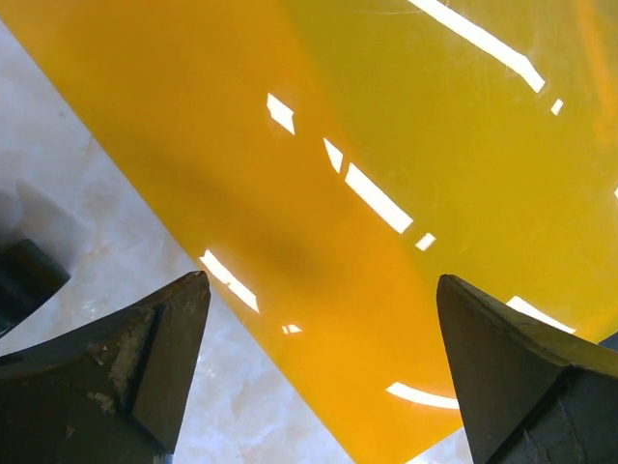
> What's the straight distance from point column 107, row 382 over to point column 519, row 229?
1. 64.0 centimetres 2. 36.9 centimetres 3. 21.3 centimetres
3
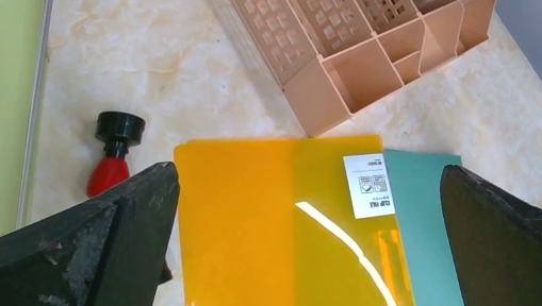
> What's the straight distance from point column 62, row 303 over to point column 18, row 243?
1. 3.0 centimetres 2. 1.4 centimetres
2
